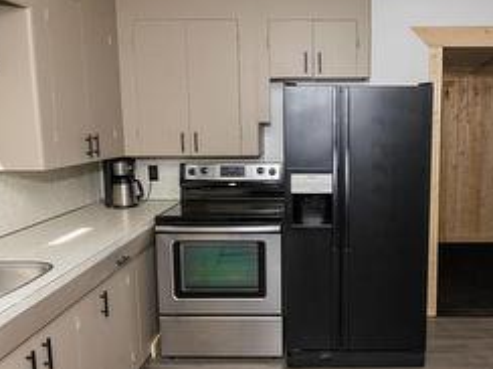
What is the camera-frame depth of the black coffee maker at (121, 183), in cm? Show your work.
Edges: (123, 157), (123, 208)
Physical size across the line of sight ≈ 36.0 cm
Size in the image = 208 − 157 = 51 px
Focal length ≈ 480 px
Depth = focal length × physical size / size in the image = 480 × 36.0 / 51 = 338.8 cm
